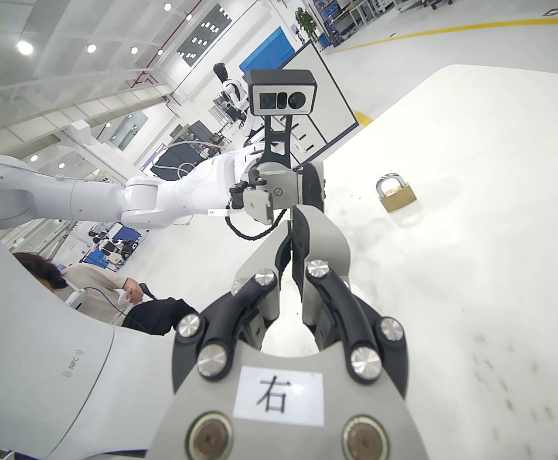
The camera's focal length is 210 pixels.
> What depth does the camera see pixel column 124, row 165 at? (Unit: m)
3.832 metres.
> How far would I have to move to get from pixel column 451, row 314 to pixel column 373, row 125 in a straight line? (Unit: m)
0.457 metres.
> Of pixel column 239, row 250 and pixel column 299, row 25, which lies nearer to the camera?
Pixel column 239, row 250.
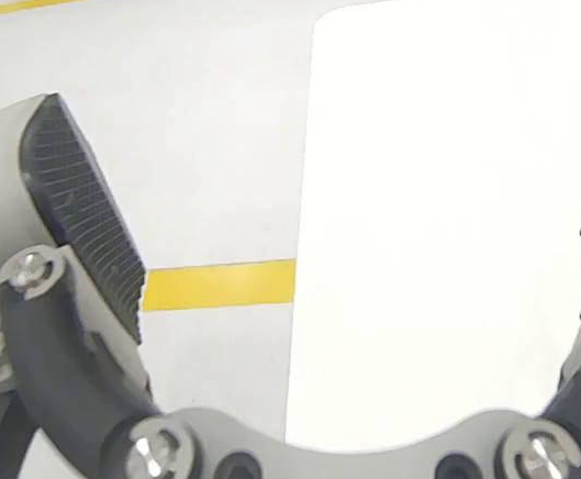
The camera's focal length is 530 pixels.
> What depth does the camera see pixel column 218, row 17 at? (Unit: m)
1.888 metres.
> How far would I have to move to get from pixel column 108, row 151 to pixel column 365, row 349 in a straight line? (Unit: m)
1.466 metres.
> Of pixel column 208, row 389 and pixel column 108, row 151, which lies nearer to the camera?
Pixel column 208, row 389.
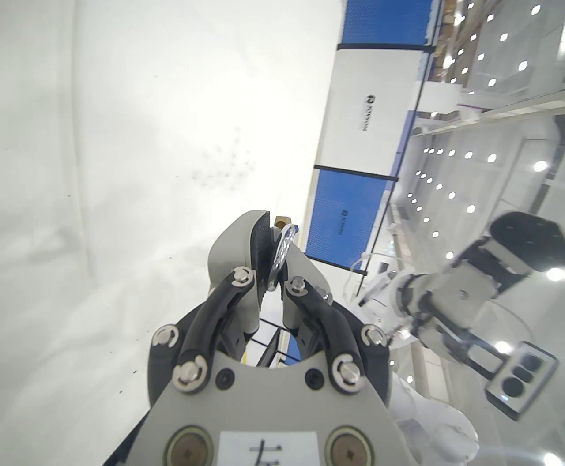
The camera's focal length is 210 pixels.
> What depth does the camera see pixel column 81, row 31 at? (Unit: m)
0.093 metres.
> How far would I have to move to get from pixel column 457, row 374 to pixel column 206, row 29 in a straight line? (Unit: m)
8.235 metres.
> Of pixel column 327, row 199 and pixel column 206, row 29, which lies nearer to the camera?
Pixel column 206, row 29.
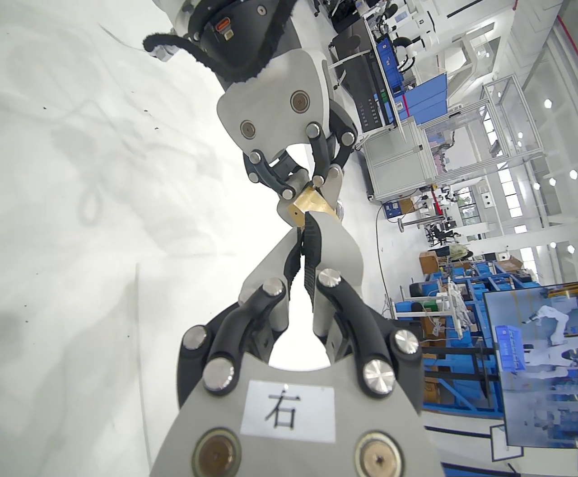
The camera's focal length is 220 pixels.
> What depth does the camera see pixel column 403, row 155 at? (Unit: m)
2.902 metres.
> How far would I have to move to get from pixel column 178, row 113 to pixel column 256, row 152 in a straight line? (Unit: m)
0.228 metres.
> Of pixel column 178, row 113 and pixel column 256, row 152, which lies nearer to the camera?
Pixel column 256, row 152.
